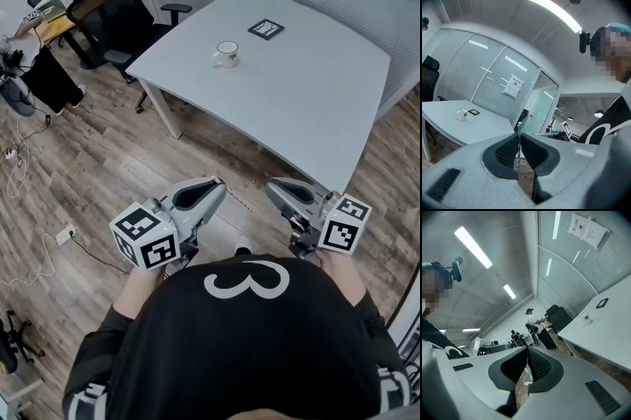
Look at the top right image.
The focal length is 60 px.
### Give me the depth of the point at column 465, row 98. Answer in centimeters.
~92.9 centimeters

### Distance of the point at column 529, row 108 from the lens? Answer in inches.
~65.2 inches

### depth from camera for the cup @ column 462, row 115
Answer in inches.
~14.2 inches

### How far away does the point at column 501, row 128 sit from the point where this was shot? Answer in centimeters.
~71.6 centimeters

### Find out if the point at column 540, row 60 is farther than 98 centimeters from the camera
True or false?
true

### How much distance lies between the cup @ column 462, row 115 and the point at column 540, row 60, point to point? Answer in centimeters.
~214.7 centimeters

